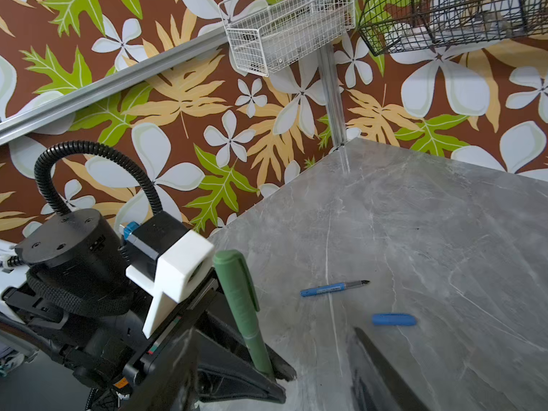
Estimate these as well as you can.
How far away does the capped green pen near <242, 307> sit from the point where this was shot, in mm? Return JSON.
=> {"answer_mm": 135}
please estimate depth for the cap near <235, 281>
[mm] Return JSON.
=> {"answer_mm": 125}
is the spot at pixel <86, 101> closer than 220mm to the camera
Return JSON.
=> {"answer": false}
